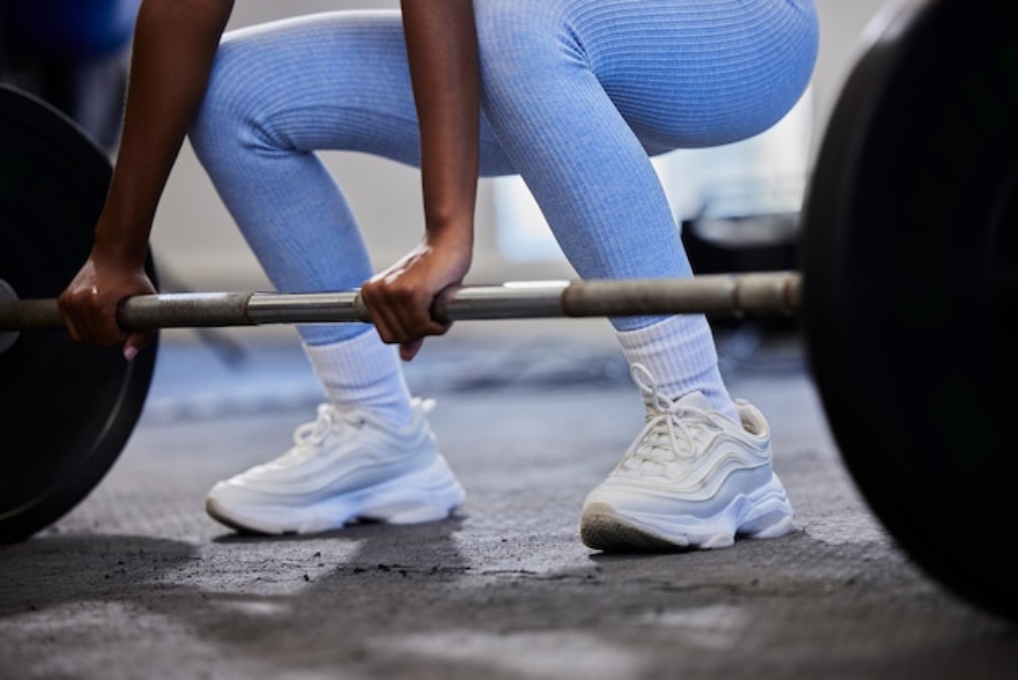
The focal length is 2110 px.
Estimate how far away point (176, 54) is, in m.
1.74
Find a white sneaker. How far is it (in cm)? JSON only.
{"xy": [342, 477], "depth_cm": 192.4}
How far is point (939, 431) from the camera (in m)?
1.35
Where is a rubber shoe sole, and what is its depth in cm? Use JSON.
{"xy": [688, 527], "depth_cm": 166.6}
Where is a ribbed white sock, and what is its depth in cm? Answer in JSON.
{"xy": [680, 358], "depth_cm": 170.8}
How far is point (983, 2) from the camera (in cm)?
137.3
